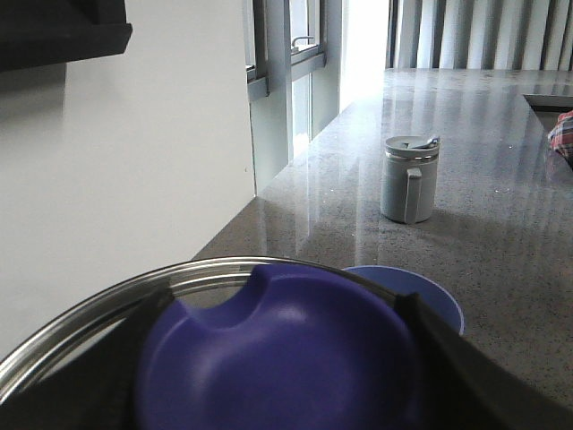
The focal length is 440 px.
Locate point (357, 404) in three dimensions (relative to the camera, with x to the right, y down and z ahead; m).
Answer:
(0.014, 0.040, 0.087)

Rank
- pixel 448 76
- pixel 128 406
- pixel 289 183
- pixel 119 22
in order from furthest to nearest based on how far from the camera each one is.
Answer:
1. pixel 448 76
2. pixel 289 183
3. pixel 119 22
4. pixel 128 406

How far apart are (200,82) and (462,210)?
472 millimetres

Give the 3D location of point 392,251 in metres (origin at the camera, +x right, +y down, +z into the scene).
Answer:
(0.151, 0.078, 0.634)

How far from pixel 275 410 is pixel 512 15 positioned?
233.9 cm

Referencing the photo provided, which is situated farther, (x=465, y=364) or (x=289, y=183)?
(x=289, y=183)

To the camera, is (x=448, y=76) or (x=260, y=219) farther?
(x=448, y=76)

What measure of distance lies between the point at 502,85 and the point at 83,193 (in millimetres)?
1712

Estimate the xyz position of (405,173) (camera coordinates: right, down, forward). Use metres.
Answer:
(0.179, -0.036, 0.671)

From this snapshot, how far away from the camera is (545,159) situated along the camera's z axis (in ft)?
3.114

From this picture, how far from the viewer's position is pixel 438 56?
86.42 inches

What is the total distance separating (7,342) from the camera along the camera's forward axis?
357 millimetres

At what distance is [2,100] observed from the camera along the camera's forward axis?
0.327 m

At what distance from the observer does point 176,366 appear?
84 mm

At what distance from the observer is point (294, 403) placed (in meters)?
0.086

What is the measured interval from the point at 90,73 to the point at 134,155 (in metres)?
0.097

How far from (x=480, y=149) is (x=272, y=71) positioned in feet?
2.615

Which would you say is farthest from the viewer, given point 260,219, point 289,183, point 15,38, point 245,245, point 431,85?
point 431,85

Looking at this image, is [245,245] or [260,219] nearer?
[245,245]

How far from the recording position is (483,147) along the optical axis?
1035 millimetres

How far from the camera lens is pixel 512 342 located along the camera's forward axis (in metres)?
0.465

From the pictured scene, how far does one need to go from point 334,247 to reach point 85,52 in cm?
42.8

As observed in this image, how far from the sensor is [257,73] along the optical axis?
151.6cm
